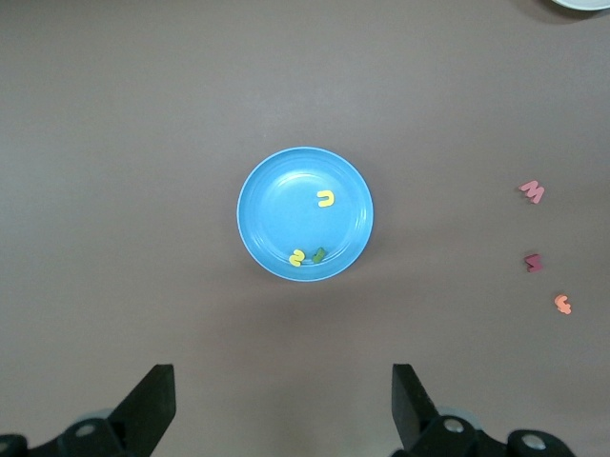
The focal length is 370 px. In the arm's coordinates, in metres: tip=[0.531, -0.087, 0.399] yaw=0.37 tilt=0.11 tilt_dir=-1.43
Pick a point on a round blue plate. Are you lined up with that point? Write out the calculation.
Round blue plate: pixel (282, 218)
Spot straight below the gripper: (307, 221)
Offset right in the picture ≈ -0.038 m
Offset up in the picture ≈ 0.005 m
Picture right, in the arm's axes = (cos(yaw), sin(yaw)) = (cos(0.37), sin(0.37)) = (0.932, 0.362)
Picture up, in the arm's axes = (-sin(yaw), cos(yaw)) = (-0.362, 0.932)
Move = offset right × picture right + offset up × picture up = -0.038 × (0.932, 0.362) + 0.005 × (-0.362, 0.932) = (-0.037, -0.009) m
Goal = tip + move = (0.531, -0.087) + (-0.037, -0.009) = (0.494, -0.096) m
Distance to move = √((-0.037)² + (-0.009)²) = 0.038 m
Lined up (within 0.02 m)? 0.038 ≥ 0.02, so no
